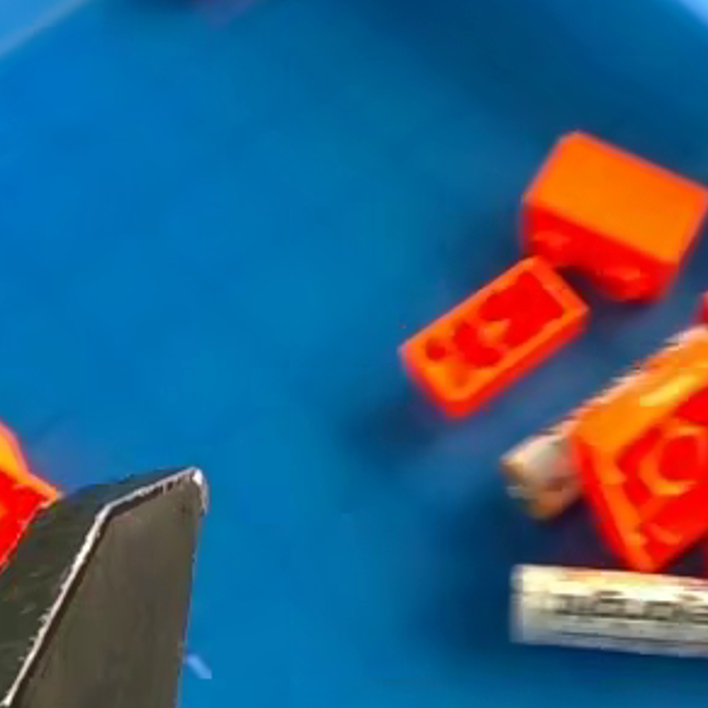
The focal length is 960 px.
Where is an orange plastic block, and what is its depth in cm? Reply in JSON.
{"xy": [524, 315], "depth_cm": 19.5}
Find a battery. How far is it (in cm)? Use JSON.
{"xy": [560, 607], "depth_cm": 17.2}
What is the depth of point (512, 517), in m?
0.192
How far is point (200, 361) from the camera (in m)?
0.208
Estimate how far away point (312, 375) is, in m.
0.205
